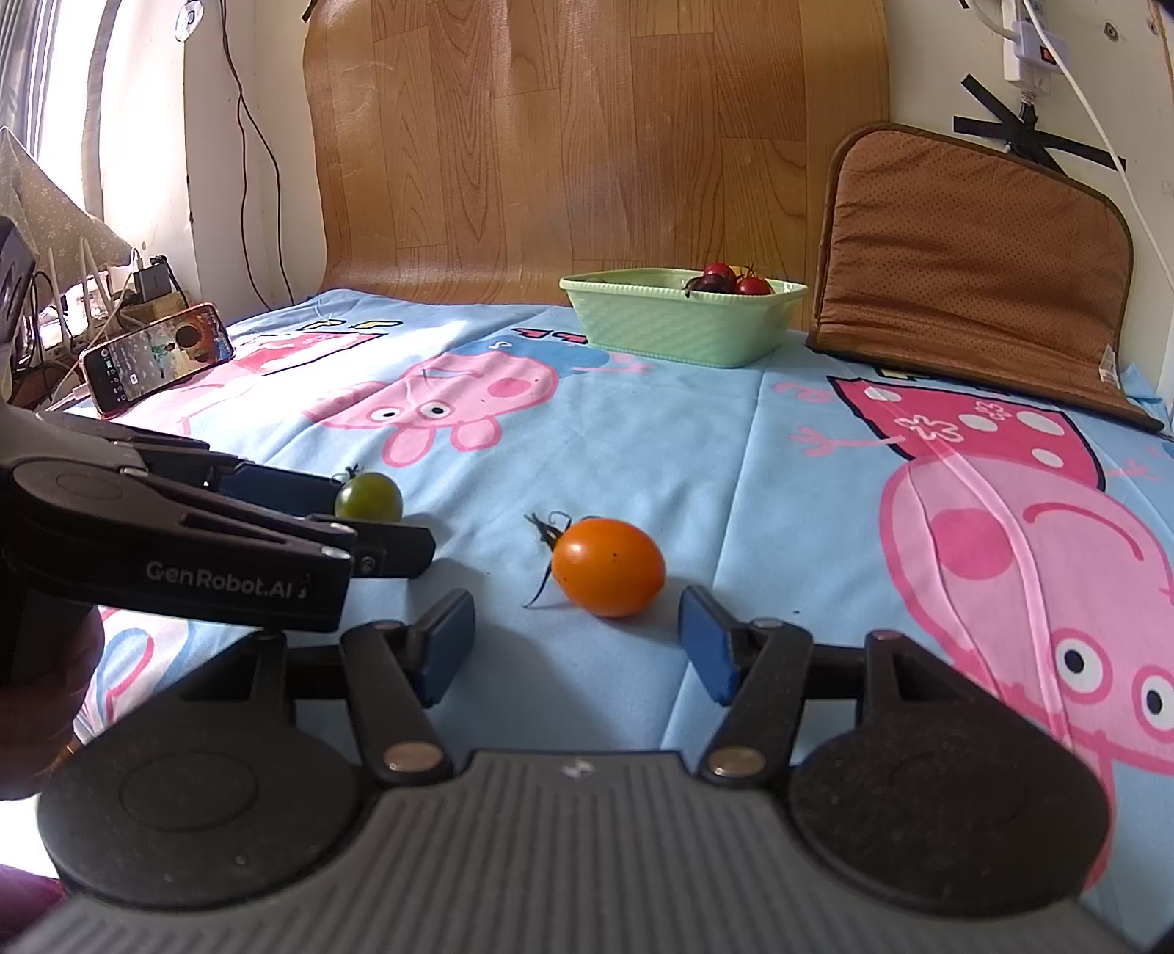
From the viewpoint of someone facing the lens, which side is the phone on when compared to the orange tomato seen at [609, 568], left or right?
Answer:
right
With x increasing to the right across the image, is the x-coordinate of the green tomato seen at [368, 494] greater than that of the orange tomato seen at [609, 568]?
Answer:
no
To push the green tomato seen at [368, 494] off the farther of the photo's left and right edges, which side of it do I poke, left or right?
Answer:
left
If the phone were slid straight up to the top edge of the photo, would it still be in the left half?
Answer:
yes
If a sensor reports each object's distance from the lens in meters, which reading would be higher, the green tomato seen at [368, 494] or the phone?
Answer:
the phone
